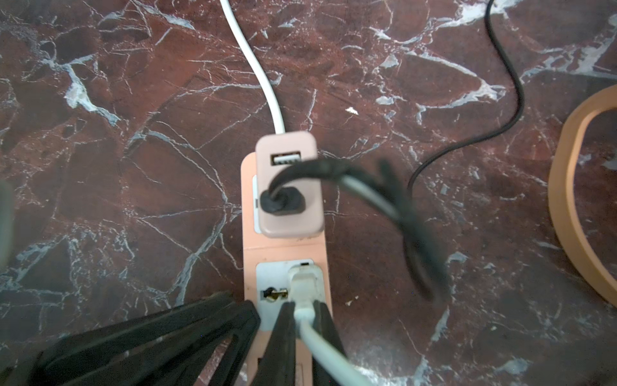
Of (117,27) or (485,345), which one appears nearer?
(485,345)

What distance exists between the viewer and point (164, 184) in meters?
0.175

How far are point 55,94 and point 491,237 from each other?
0.380 meters

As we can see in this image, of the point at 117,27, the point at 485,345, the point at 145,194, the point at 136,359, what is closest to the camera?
the point at 136,359

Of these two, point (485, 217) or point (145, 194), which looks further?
point (145, 194)

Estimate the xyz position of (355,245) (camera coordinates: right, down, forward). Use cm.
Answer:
(3.7, 3.6, 15.1)

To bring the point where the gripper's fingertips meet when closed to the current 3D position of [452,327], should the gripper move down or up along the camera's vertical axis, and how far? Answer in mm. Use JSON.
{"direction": "down", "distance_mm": 30}

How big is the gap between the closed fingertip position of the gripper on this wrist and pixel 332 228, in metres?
0.068

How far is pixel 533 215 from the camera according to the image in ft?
0.469

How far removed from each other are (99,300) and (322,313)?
0.183 m

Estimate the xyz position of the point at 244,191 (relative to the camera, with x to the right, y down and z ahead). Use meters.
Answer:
(-0.037, 0.001, 0.135)

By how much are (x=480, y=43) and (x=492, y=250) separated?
5.73 inches

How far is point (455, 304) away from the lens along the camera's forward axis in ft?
0.455

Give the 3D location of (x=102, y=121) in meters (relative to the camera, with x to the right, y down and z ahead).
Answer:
(-0.178, -0.057, 0.192)

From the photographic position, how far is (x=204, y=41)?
195 mm

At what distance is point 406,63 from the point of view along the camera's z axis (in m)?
0.171

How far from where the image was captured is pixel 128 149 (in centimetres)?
18.4

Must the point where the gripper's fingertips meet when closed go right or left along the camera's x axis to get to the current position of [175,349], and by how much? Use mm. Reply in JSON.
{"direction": "left", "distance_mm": 51}

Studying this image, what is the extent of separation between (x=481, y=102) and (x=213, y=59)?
0.218m

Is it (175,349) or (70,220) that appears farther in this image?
(70,220)

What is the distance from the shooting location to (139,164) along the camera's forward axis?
180mm

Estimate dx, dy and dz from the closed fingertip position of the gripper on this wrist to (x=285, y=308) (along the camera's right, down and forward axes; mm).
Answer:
(-8, -6, -6)

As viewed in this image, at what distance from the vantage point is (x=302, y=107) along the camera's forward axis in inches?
6.84

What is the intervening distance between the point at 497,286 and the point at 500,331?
2.4 cm

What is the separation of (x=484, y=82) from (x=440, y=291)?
0.146 metres

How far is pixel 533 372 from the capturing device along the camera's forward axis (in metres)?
0.128

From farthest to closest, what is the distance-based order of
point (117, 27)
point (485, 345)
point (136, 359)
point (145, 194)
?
point (117, 27) > point (145, 194) > point (485, 345) > point (136, 359)
